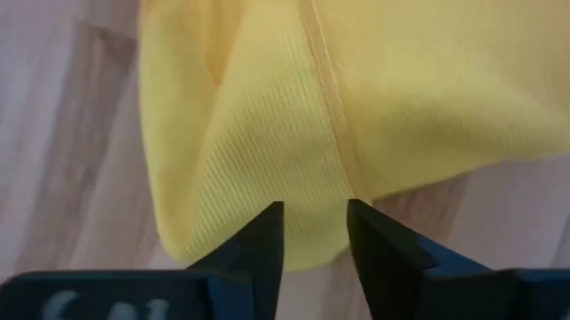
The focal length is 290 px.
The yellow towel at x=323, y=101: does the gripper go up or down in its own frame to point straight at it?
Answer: up
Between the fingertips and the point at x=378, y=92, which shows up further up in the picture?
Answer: the point at x=378, y=92
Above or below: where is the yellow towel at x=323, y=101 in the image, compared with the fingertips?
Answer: above
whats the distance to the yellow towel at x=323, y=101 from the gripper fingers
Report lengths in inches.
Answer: roughly 1.7 in
